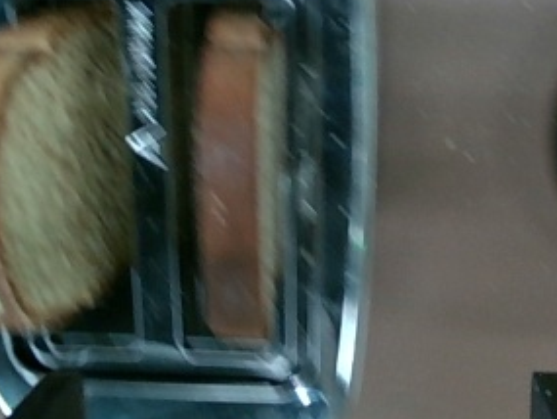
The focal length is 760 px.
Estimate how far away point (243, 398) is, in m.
0.294
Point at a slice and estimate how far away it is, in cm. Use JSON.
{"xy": [36, 192], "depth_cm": 24.6}
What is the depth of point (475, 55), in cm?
43.6
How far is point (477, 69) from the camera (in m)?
0.439
